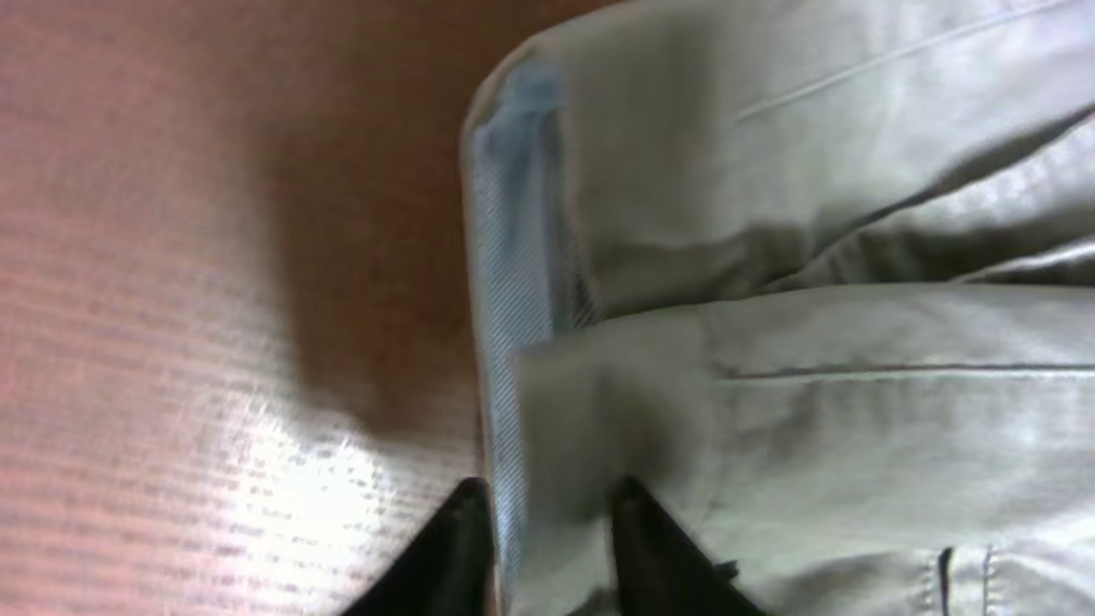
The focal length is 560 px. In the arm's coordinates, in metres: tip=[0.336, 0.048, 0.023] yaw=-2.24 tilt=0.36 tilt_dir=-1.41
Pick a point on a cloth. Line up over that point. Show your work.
Cloth: at (750, 151)
Where the gripper would land: (546, 505)
Offset right in the picture ≈ 0.046 m
Offset up in the picture ≈ 0.062 m
Picture right, in the arm's axes = (cos(yaw), sin(yaw)) = (cos(-2.24), sin(-2.24)) = (-0.620, -0.784)
Picture up, in the arm's axes = (-sin(yaw), cos(yaw)) = (0.784, -0.620)
Move = offset right * picture right + offset up * picture up = 0.046 * (-0.620, -0.784) + 0.062 * (0.784, -0.620) = (0.020, -0.075) m
Goal = tip + move = (0.336, 0.048) + (0.020, -0.075) = (0.356, -0.027) m
Distance to move = sqrt(0.020^2 + (-0.075)^2) = 0.078 m
Lined up already (within 0.02 m)? 0.078 >= 0.02, so no
